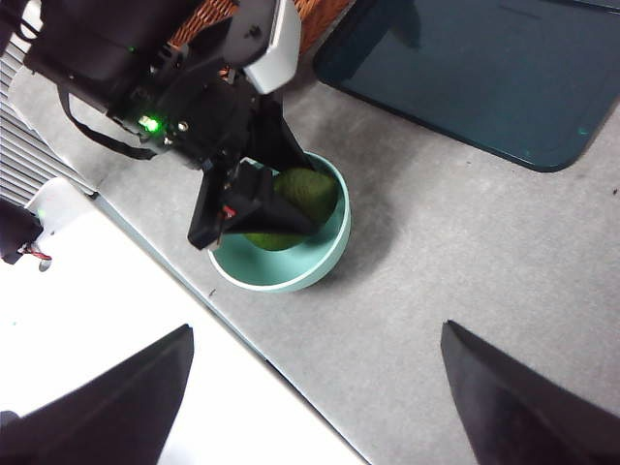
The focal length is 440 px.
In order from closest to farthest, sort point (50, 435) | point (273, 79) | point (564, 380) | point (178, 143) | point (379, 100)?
point (50, 435)
point (273, 79)
point (178, 143)
point (564, 380)
point (379, 100)

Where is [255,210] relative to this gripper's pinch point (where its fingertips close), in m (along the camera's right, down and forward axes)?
(-0.040, -0.042, 0.147)

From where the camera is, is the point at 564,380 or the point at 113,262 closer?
the point at 564,380

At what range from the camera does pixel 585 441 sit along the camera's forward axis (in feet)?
0.224

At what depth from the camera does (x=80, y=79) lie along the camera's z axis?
21.2cm

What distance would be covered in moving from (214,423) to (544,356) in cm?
24.8

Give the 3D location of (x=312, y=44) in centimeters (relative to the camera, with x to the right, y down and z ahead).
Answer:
(-0.6, -20.1, 47.0)

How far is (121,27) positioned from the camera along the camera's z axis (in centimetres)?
20.2

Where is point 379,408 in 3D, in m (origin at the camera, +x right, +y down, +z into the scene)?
(0.043, 0.125, 0.309)

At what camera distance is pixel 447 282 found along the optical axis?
0.325 m

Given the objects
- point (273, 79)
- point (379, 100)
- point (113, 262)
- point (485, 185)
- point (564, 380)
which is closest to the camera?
point (273, 79)

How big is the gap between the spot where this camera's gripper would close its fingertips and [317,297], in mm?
236

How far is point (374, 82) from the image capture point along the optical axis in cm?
41.5

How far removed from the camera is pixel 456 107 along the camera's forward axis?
37.3 centimetres

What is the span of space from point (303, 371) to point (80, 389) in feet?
0.875

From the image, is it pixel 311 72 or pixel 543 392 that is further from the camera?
pixel 311 72

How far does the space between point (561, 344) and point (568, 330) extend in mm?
10

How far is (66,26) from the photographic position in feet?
0.661

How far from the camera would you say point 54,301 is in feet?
1.512

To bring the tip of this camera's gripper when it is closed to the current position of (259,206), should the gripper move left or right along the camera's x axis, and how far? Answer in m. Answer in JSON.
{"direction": "left", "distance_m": 0.037}

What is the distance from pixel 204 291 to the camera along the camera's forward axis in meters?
0.400

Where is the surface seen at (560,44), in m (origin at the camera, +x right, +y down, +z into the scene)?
(0.200, -0.154, 0.361)

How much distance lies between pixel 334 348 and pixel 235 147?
6.70 inches

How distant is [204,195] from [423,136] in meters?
0.203

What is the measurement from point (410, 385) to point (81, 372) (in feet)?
1.007

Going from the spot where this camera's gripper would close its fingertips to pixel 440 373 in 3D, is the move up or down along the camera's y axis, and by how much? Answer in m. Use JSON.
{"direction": "down", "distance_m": 0.069}
